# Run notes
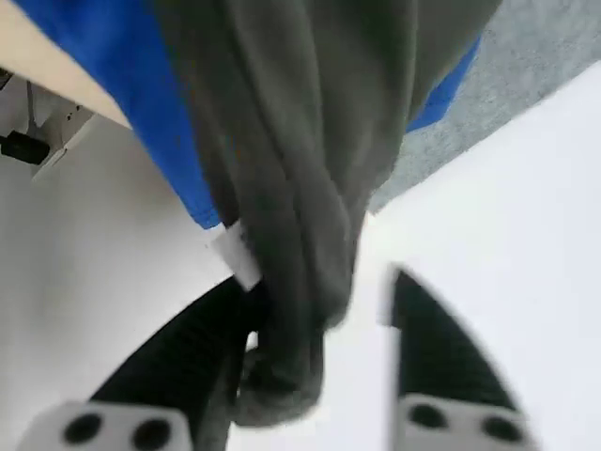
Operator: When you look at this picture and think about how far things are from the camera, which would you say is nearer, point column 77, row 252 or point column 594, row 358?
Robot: point column 594, row 358
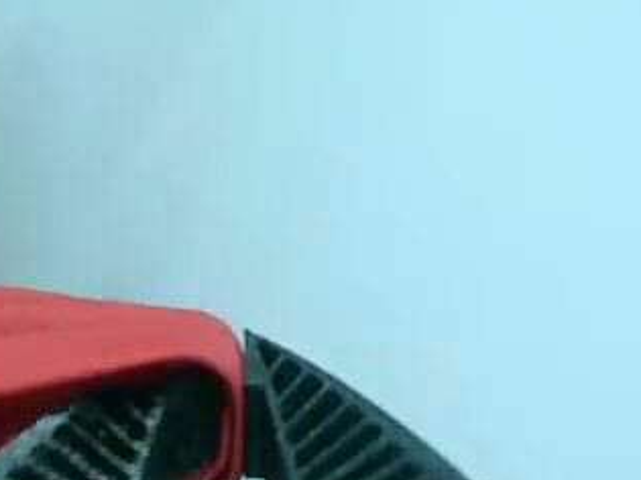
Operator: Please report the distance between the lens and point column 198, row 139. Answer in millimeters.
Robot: 1094
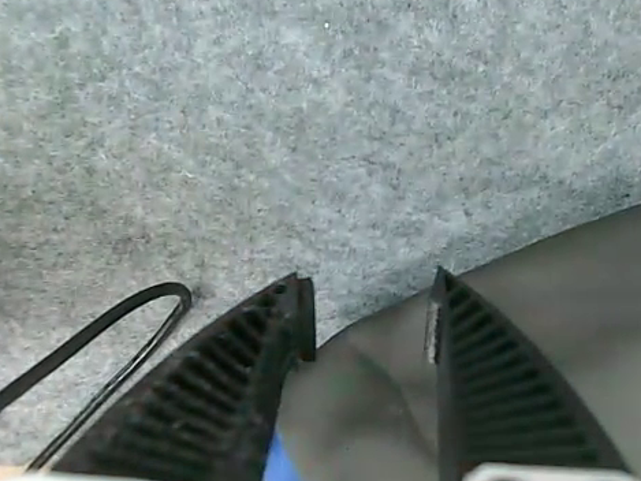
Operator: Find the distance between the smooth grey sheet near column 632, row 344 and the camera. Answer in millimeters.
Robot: 167
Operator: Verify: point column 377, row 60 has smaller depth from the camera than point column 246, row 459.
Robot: No.
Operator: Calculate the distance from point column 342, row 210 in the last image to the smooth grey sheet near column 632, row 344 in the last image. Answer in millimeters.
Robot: 89
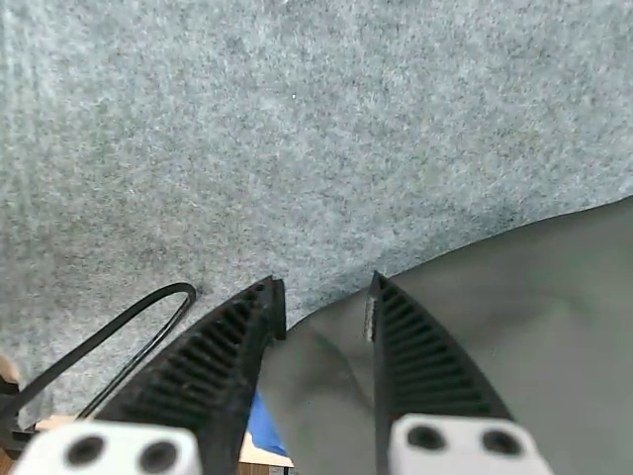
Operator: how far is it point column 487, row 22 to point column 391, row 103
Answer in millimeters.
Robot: 42
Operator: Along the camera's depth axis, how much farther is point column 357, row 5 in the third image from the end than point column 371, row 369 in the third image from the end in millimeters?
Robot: 162
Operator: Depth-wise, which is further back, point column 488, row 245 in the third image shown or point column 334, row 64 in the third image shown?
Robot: point column 488, row 245 in the third image shown
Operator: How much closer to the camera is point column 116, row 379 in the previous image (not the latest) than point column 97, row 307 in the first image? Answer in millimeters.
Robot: 215
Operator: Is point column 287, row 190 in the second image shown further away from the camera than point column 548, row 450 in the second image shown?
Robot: Yes.
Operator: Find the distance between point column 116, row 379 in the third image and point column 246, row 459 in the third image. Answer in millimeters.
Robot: 129
